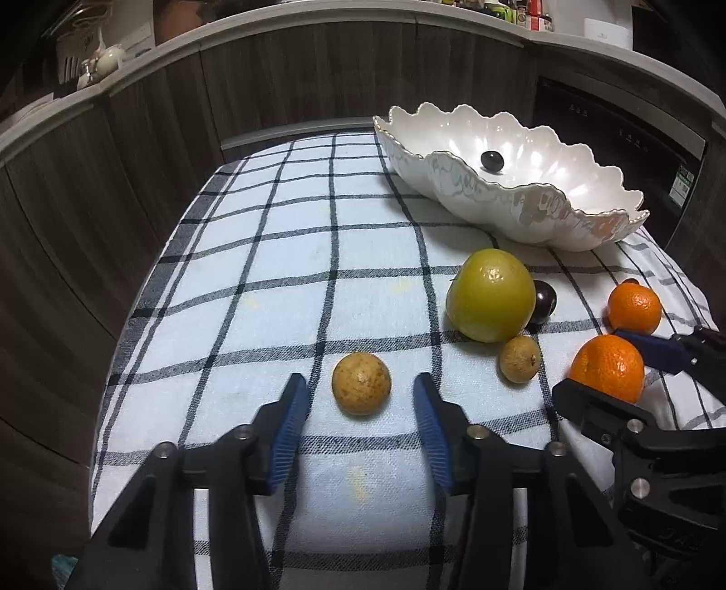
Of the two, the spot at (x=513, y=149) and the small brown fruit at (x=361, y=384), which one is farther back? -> spot at (x=513, y=149)
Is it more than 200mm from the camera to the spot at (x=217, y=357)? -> no
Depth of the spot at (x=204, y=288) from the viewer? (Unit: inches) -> 6.7
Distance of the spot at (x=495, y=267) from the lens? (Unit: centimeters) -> 11.5
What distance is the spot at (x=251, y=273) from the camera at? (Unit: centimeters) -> 17.8
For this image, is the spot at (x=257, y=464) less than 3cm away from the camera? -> no
